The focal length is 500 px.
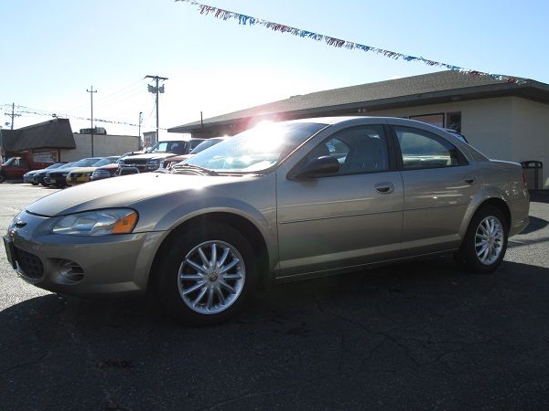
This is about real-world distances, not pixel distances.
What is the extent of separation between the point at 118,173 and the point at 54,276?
37.9 feet

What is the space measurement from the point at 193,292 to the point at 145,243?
53cm

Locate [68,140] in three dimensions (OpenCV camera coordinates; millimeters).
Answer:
(-21396, -6786, 52356)

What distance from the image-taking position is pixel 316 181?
4010 mm

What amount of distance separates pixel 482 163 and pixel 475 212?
1.76 ft

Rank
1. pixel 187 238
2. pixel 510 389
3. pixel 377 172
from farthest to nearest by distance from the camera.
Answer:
pixel 377 172
pixel 187 238
pixel 510 389

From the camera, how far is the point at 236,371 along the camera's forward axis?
2.92 meters

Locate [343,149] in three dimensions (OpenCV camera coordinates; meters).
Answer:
(0.60, -0.49, 4.39)

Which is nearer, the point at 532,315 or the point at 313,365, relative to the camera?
the point at 313,365

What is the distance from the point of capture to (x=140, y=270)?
3.35 meters

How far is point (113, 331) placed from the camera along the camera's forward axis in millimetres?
3480

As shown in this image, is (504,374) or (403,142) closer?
(504,374)

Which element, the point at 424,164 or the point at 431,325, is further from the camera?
the point at 424,164

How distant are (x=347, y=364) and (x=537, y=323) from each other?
1721 millimetres

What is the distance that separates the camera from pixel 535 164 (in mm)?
17837

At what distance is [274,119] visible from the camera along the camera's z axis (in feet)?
82.3

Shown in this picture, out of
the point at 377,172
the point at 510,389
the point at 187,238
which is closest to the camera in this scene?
the point at 510,389

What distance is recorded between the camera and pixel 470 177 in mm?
5043

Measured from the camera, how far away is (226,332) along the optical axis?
3502 mm

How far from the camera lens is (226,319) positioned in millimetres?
3642

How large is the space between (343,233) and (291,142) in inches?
34.4

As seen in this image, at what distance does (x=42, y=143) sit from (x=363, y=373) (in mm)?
55078

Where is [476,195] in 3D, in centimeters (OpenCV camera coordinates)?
(203, -10, 505)
